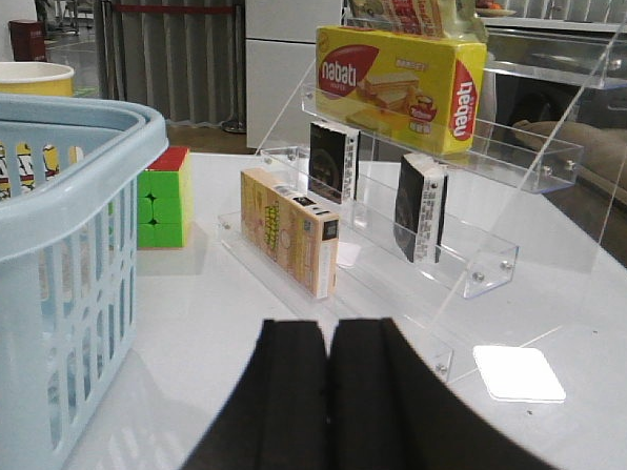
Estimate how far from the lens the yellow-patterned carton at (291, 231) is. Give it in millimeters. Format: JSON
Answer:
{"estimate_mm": 491}
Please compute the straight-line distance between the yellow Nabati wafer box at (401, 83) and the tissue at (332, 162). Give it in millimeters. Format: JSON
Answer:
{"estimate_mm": 98}
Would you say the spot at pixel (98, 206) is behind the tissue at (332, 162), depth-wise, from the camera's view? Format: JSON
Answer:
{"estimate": false}
